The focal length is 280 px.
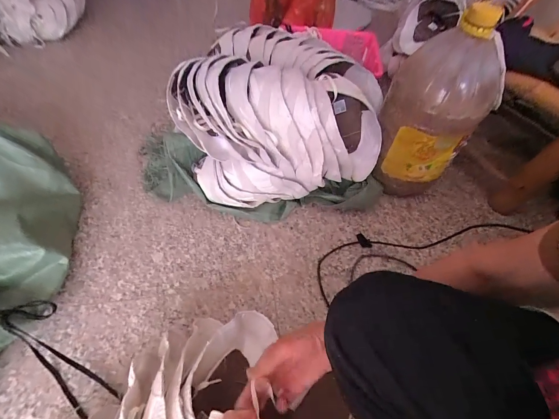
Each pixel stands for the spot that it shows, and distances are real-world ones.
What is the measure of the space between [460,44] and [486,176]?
1.745 feet

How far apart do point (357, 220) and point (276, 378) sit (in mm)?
418

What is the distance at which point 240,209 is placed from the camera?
2.154 feet

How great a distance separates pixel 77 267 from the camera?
58.4 centimetres

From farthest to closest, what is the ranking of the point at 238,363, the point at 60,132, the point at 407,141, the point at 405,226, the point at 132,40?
the point at 132,40 > the point at 60,132 > the point at 405,226 > the point at 407,141 > the point at 238,363

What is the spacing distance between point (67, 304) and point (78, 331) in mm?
64

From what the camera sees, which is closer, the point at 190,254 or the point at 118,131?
the point at 190,254

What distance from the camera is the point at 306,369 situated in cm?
37.9

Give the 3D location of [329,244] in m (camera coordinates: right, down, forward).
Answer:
(0.118, 0.081, 0.653)

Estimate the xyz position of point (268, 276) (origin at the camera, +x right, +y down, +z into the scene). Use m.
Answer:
(-0.024, 0.143, 0.601)

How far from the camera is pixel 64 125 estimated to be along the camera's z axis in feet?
2.630

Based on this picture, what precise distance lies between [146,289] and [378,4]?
1748 mm

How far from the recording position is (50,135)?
0.785 meters

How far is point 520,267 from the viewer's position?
0.293 metres

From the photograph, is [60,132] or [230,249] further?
[60,132]

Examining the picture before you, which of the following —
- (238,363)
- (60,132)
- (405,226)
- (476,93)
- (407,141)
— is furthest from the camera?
(60,132)

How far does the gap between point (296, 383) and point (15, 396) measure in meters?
0.461

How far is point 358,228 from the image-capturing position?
68.8cm

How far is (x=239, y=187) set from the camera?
2.042ft

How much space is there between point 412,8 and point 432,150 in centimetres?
68.8

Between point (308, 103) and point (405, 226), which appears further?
point (405, 226)

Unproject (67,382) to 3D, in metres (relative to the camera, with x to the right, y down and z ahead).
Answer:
(-0.356, 0.291, 0.470)

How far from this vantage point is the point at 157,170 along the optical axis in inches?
28.49
